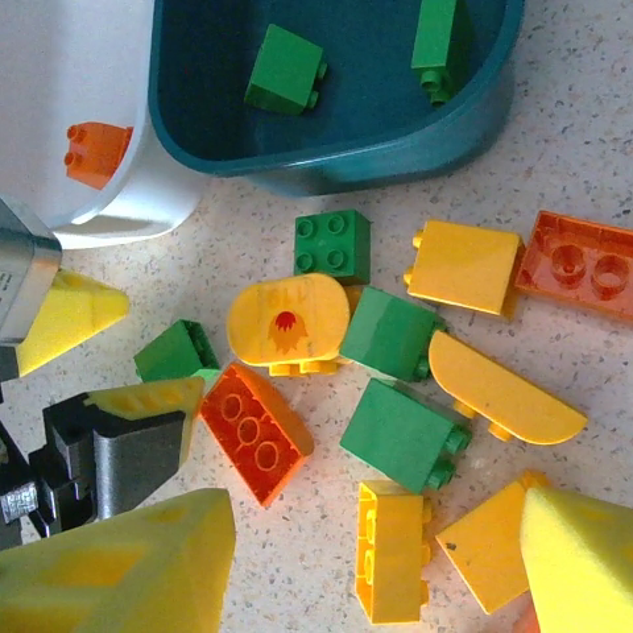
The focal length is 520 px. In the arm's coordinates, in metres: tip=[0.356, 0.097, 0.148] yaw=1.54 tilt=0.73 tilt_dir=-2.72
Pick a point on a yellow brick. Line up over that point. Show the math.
Yellow brick: at (392, 546)
Spot straight below the gripper: (495, 458)
Offset right in the picture ≈ -0.035 m
Offset up in the picture ≈ -0.031 m
Picture right, in the arm's axes = (cos(yaw), sin(yaw)) = (cos(1.54), sin(1.54)) = (0.031, 1.000)
Picture up, in the arm's axes = (-sin(yaw), cos(yaw)) = (-1.000, 0.031)
Move = offset right × picture right + offset up × picture up = -0.035 × (0.031, 1.000) + (-0.031) × (-1.000, 0.031) = (0.030, -0.036) m
Goal = tip + move = (0.356, 0.097) + (0.030, -0.036) = (0.386, 0.061) m
Distance to move = √(0.030² + (-0.036)²) = 0.047 m
Lined up before the move (within 0.02 m)? 0.047 ≥ 0.02, so no
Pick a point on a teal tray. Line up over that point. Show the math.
Teal tray: at (342, 150)
Spot straight below the gripper: (495, 458)
Offset right in the picture ≈ -0.037 m
Offset up in the picture ≈ 0.113 m
Picture right, in the arm's axes = (cos(yaw), sin(yaw)) = (cos(1.54), sin(1.54)) = (0.031, 1.000)
Picture up, in the arm's axes = (-sin(yaw), cos(yaw)) = (-1.000, 0.031)
Move = offset right × picture right + offset up × picture up = -0.037 × (0.031, 1.000) + 0.113 × (-1.000, 0.031) = (-0.114, -0.033) m
Goal = tip + move = (0.356, 0.097) + (-0.114, -0.033) = (0.242, 0.064) m
Distance to move = √((-0.114)² + (-0.033)²) = 0.119 m
Lined up before the move (within 0.02 m)? 0.119 ≥ 0.02, so no
